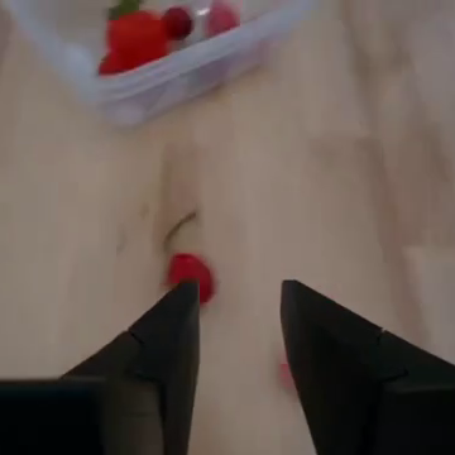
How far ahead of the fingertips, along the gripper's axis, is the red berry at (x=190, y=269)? 7.8 centimeters
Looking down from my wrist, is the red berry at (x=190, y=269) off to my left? yep
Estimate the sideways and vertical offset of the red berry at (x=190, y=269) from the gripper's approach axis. 1.6 centimeters left, then 2.7 centimeters down
